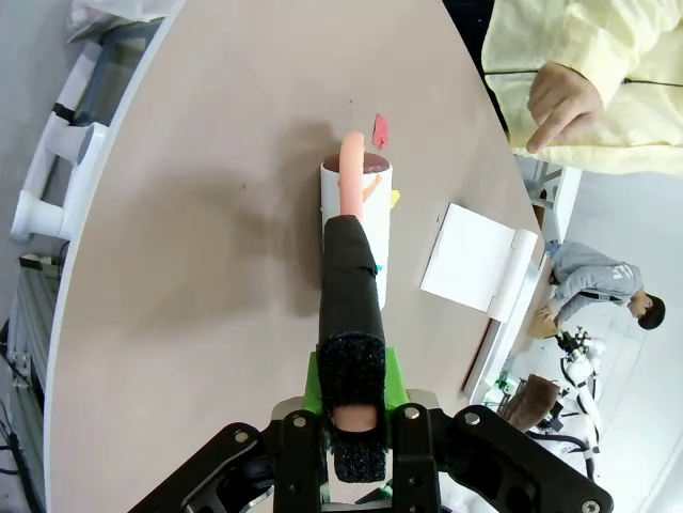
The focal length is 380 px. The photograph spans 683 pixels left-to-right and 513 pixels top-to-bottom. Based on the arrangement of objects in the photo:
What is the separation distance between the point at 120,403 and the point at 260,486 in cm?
12.6

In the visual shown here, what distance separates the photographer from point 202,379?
221mm

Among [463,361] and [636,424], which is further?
[636,424]

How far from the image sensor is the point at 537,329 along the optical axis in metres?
2.49

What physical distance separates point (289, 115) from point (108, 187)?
0.355 ft

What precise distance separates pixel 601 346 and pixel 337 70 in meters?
2.97

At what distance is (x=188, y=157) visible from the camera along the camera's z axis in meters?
0.17

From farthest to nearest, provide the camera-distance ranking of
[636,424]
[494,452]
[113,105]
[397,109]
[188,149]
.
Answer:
1. [636,424]
2. [113,105]
3. [397,109]
4. [188,149]
5. [494,452]

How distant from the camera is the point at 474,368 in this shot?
0.81 m

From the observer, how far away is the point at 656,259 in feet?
10.60

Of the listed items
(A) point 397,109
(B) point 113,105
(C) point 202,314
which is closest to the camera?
(C) point 202,314

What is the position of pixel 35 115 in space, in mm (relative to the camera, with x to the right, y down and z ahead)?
(-708, -363, 609)

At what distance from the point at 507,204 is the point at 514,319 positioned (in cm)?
53.7

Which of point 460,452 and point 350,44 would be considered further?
point 350,44

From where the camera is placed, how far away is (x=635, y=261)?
3369mm

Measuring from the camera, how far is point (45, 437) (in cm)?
14.5

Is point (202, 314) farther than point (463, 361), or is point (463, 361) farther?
point (463, 361)

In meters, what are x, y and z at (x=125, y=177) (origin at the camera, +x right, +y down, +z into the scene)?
(-0.097, -0.043, 0.145)

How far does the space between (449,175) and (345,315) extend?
12.62 inches

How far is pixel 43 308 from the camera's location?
0.52 metres

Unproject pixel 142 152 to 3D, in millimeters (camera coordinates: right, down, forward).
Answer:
(-91, -54, 147)

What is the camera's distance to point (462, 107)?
36.4 centimetres

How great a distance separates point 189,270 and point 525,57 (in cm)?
56.2
